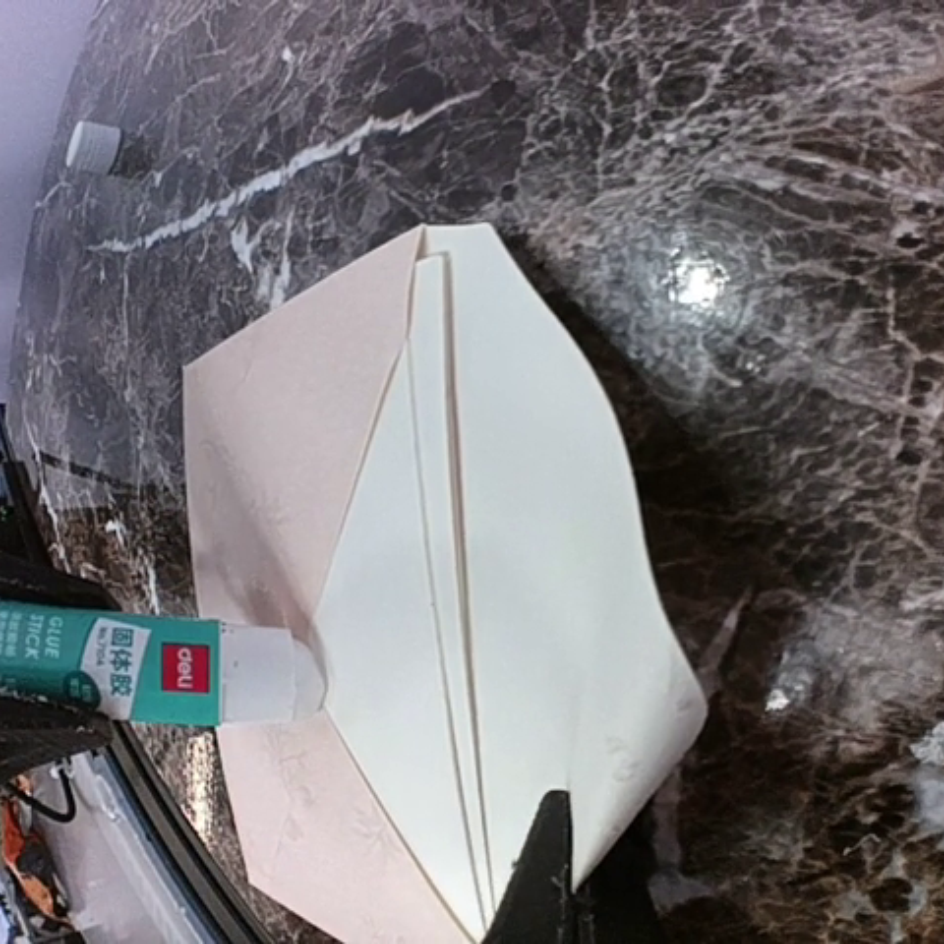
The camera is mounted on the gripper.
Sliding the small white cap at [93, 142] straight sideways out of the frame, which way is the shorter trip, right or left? left
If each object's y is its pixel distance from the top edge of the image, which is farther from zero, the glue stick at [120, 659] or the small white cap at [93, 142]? the glue stick
